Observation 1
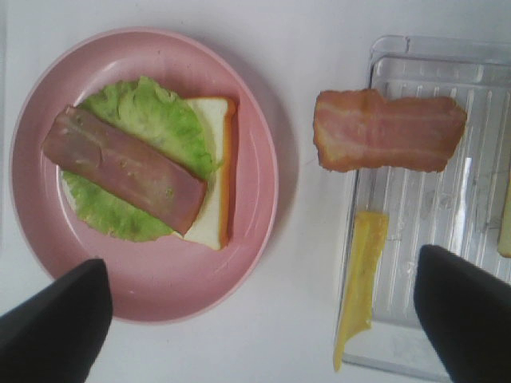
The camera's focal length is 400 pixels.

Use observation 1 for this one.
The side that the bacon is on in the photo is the right.
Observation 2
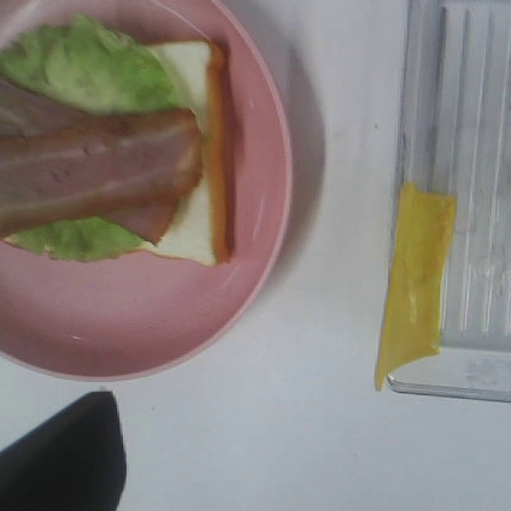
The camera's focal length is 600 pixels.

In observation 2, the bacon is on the left.
